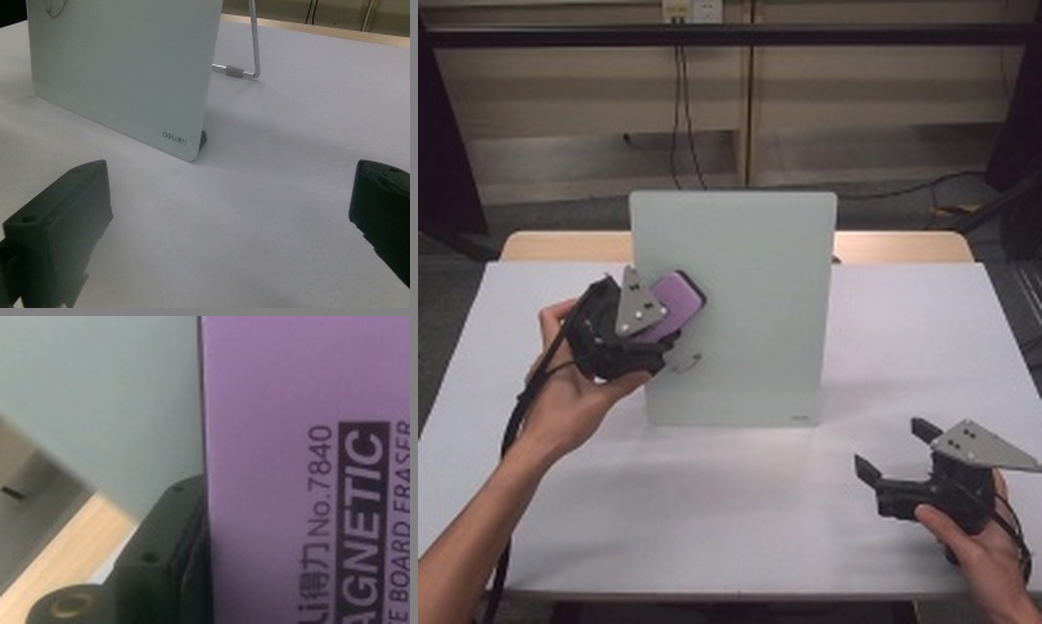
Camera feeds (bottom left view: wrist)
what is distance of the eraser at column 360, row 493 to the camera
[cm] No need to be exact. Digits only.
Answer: 8
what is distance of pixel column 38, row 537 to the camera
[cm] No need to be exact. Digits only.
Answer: 173
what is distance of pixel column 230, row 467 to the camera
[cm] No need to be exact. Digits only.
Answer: 8
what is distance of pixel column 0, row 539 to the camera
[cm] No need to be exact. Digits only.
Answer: 181
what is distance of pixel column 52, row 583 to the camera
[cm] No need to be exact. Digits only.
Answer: 43
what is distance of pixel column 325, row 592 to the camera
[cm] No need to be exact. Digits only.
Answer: 8
